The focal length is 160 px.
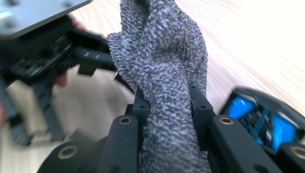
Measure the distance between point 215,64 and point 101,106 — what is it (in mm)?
168

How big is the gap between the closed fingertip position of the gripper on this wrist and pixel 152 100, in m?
0.03

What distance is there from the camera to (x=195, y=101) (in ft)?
0.27

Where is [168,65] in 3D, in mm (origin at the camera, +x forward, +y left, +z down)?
(86, -9, -12)

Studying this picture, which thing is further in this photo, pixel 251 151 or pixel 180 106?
pixel 180 106

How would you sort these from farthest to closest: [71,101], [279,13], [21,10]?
1. [279,13]
2. [71,101]
3. [21,10]

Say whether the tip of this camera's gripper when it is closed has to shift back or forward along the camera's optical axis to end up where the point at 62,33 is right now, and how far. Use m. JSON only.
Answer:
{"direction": "forward", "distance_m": 0.025}

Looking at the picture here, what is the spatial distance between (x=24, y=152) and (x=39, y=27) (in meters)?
0.15

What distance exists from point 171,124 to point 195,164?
0.061 ft

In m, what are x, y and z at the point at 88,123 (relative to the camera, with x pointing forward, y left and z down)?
(0.193, 0.080, 0.046)

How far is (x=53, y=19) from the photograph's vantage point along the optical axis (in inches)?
4.47

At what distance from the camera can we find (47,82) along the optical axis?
0.412ft

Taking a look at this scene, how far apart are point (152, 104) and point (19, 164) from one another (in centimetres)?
19.4

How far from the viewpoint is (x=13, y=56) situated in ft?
0.38

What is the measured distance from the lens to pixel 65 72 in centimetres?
15.4

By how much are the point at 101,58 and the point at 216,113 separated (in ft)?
0.46

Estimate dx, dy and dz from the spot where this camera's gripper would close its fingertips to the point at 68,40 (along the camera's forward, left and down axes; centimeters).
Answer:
(3.2, 8.7, -4.9)

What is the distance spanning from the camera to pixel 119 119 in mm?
73

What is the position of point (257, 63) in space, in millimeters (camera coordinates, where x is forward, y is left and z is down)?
(214, -146, -32)

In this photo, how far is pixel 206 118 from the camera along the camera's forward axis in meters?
0.07

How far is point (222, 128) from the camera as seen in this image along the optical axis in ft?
0.21

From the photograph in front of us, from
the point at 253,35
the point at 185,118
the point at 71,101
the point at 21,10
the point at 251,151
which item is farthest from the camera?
the point at 253,35

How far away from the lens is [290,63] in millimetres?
208

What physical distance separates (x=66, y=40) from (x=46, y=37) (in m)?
0.02

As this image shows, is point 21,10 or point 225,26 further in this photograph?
point 225,26

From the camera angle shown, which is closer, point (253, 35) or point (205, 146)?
point (205, 146)

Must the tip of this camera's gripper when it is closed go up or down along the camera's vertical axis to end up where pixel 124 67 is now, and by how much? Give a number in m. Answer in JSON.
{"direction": "up", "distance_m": 0.019}
